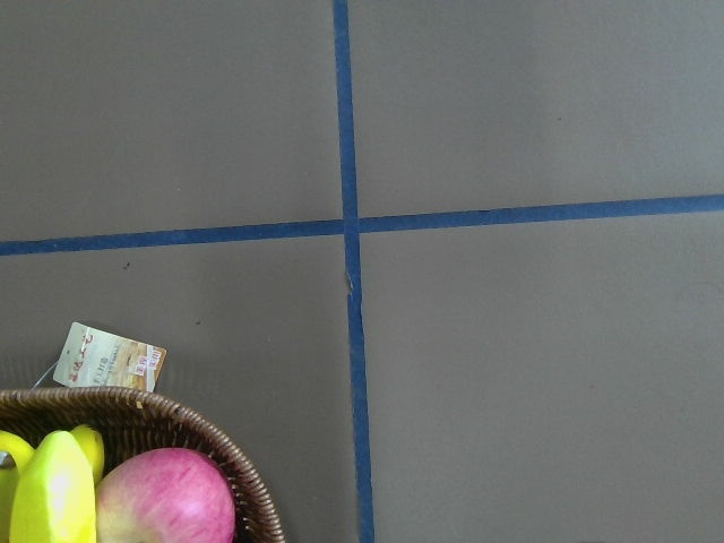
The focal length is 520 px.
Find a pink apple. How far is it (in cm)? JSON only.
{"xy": [170, 494], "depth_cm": 28.1}
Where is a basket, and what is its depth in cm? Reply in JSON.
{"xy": [137, 421], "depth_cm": 34.3}
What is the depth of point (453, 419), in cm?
34.5
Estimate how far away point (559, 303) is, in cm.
33.9
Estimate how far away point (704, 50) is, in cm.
33.2
